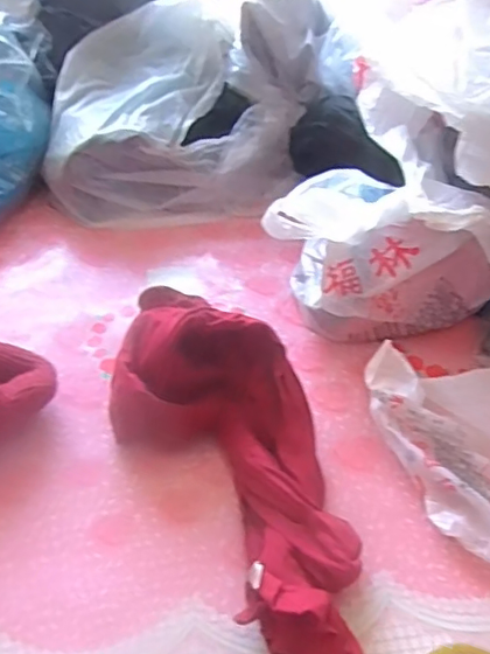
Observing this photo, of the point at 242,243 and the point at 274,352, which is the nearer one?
the point at 274,352

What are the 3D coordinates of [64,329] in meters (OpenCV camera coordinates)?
(-0.215, 0.004, 0.775)

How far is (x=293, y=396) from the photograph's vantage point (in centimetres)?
66.1

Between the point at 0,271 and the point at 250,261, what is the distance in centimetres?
32.6

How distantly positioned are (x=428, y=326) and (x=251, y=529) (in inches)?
13.83

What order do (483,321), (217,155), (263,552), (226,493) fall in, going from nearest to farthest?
(263,552), (226,493), (483,321), (217,155)

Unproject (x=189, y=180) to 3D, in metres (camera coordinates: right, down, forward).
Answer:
(-0.078, -0.207, 0.917)

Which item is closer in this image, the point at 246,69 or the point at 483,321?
the point at 483,321

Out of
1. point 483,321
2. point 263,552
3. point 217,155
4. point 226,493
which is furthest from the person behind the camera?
point 217,155

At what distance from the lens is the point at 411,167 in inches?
27.51

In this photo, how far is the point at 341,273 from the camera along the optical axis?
0.711 metres

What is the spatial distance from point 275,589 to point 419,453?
21.0cm

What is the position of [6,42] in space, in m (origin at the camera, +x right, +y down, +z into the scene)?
(-0.328, -0.391, 0.899)

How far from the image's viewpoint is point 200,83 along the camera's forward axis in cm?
93.2

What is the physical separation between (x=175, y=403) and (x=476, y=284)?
41.8 centimetres

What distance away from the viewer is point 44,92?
3.087ft

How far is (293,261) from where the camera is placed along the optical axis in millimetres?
880

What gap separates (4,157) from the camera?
871mm

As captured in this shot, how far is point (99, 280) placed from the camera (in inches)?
32.70

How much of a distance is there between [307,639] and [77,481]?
0.269 metres

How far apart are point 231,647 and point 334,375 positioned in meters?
0.321

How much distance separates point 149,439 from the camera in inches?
25.16
